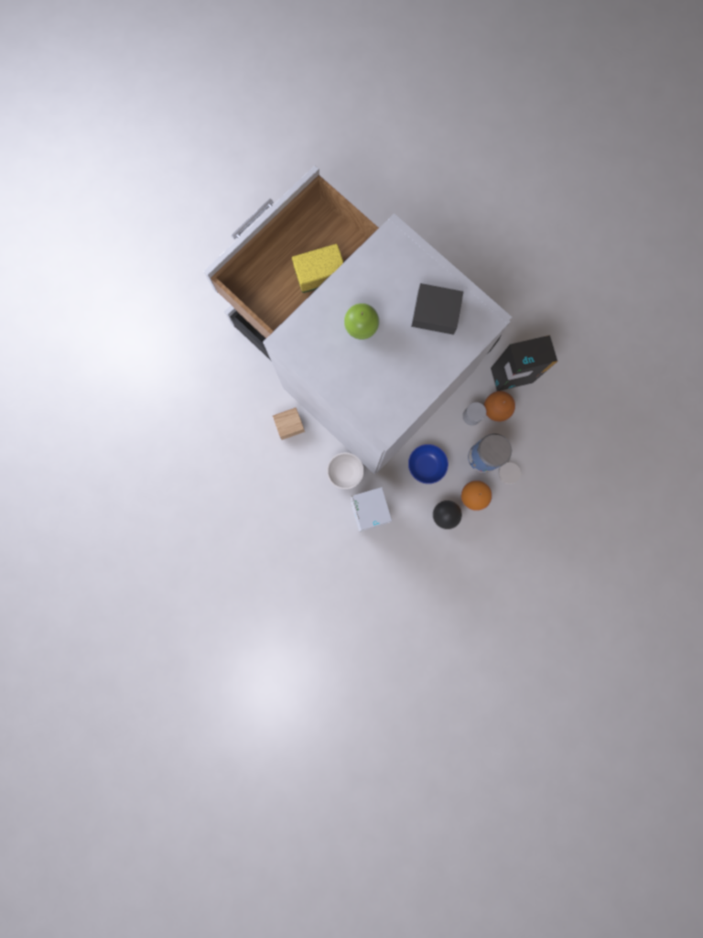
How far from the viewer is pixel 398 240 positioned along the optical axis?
3.399ft

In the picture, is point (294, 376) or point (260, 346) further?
point (260, 346)

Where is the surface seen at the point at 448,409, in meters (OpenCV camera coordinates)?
(0.231, -0.141, 1.307)

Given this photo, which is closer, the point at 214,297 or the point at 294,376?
the point at 294,376

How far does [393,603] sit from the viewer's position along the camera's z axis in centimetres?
124.6

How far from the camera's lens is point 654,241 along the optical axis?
136.6 centimetres

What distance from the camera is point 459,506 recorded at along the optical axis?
1.231 m

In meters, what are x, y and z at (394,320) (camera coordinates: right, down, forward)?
(0.079, -0.276, 1.015)

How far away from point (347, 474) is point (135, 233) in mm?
804

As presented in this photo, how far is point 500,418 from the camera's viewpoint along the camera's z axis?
4.116 feet

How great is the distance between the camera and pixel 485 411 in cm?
125.7

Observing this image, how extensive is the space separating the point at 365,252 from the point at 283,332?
221 mm

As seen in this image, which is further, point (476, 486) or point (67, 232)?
point (67, 232)

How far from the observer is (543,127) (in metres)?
1.407

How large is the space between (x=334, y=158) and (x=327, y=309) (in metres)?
0.622

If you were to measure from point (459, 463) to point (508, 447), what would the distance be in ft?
0.457

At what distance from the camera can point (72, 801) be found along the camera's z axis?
1.187 m

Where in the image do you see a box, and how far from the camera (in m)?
(370, 509), 1.073 m
